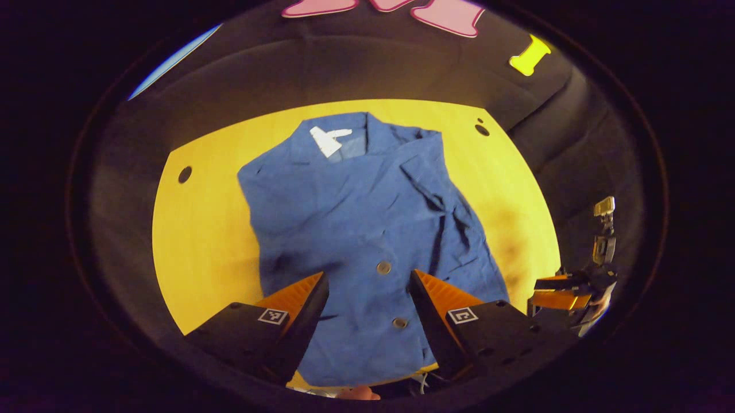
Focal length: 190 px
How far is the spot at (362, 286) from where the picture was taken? 25.8cm
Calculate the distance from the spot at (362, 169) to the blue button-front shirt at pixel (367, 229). 12.7cm
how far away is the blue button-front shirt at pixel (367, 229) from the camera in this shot 29.2cm
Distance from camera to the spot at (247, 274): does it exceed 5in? yes
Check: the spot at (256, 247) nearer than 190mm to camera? no
